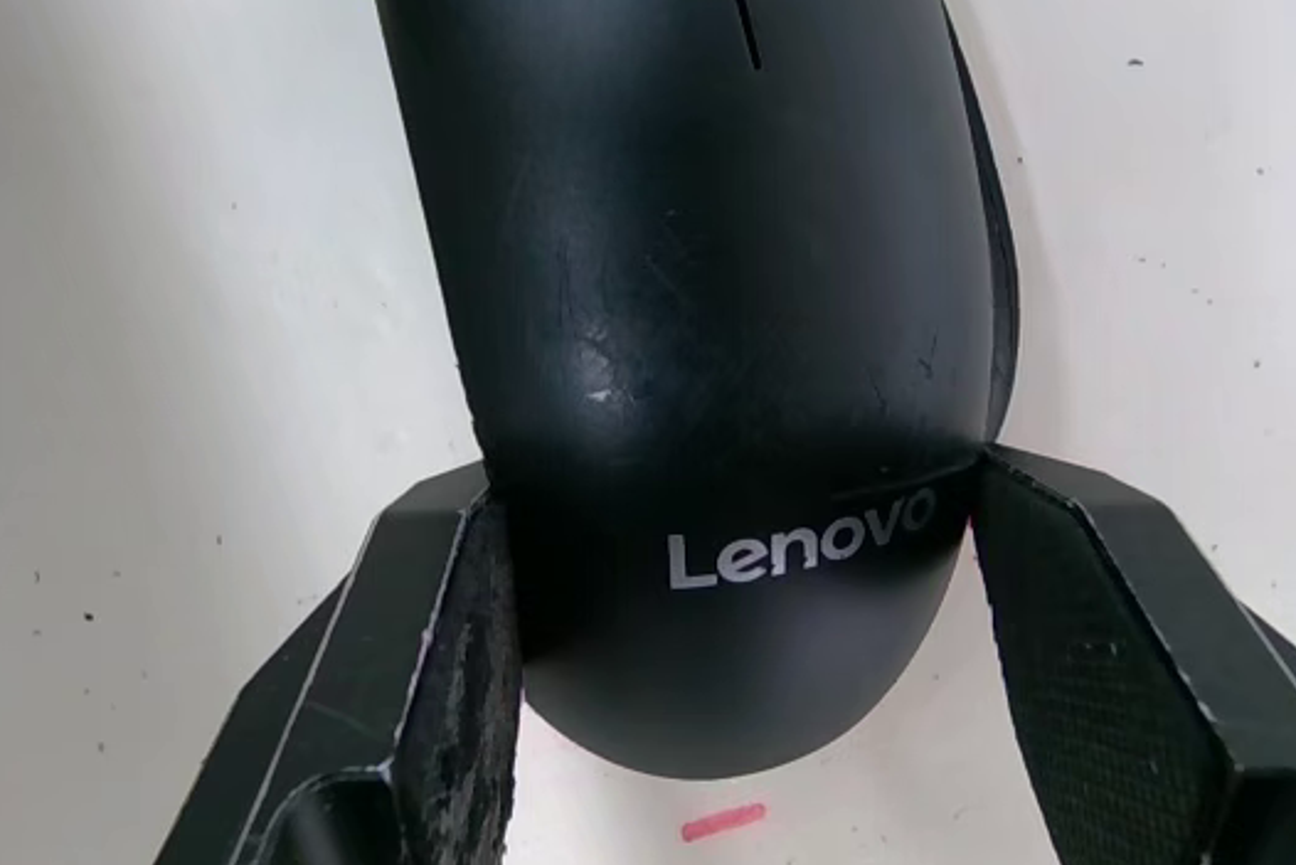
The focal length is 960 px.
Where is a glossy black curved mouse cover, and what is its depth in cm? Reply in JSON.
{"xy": [678, 80], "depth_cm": 8.2}
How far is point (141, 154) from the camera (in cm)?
10.7
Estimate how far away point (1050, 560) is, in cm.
7.7
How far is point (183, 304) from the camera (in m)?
0.11
